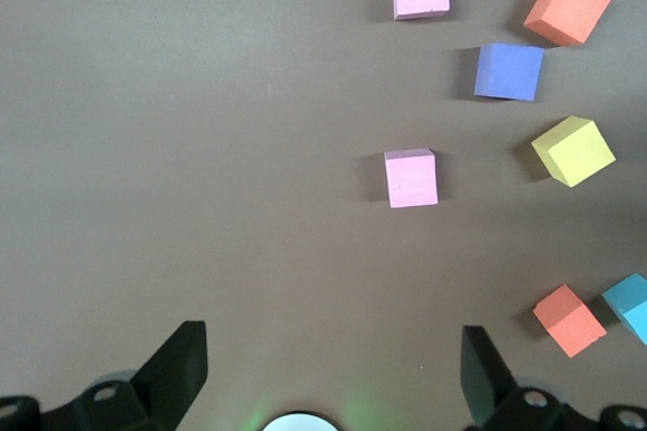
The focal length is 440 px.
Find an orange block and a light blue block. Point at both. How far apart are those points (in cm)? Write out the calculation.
Orange block: pixel (563, 314), depth ~ 59.6 cm
Light blue block: pixel (640, 305), depth ~ 58.4 cm
Difference across the image ~ 10.1 cm
Depth difference = 59.6 - 58.4 = 1.2 cm
Total distance = sqrt(difference across the image**2 + depth difference**2) = sqrt(10.1**2 + 1.2**2) = 10.2 cm
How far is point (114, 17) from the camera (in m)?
0.557
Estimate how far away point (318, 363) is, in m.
0.681
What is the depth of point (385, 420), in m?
0.706
